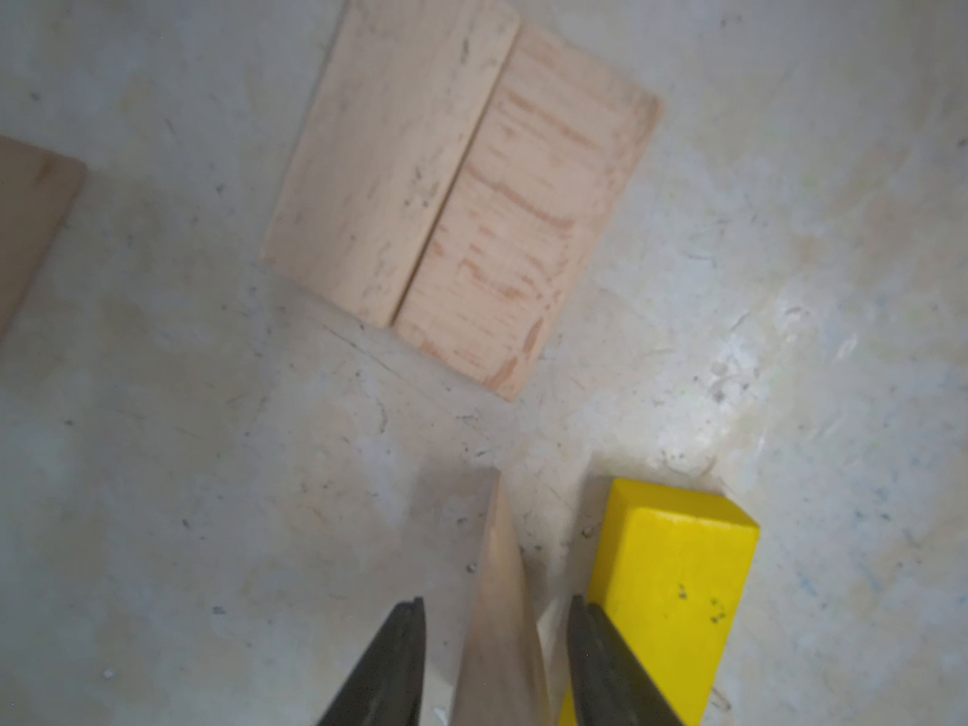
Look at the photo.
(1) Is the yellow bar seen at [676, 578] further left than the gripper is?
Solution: no
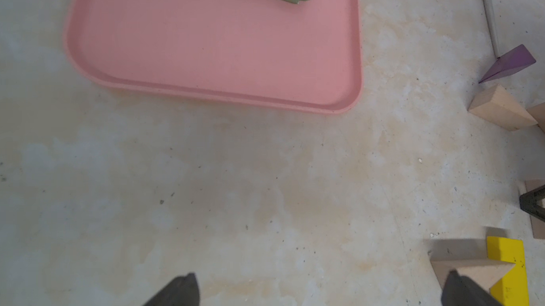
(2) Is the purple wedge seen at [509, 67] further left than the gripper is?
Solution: no
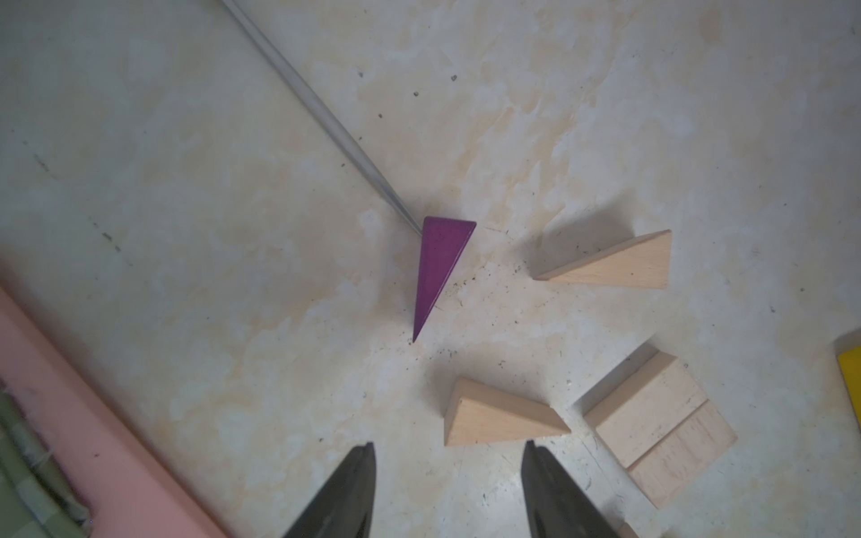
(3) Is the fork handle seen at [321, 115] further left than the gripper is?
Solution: yes
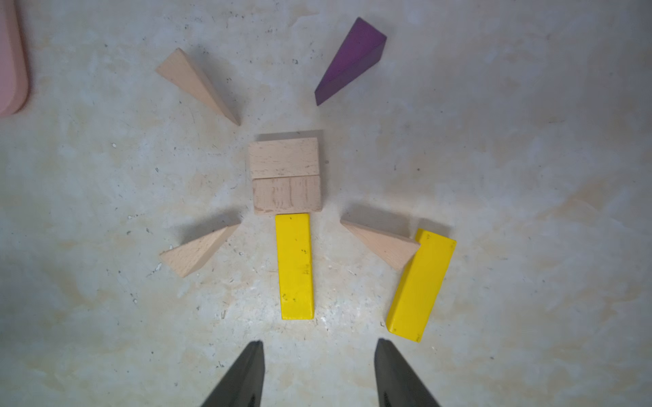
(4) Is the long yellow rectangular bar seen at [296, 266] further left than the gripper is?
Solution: yes
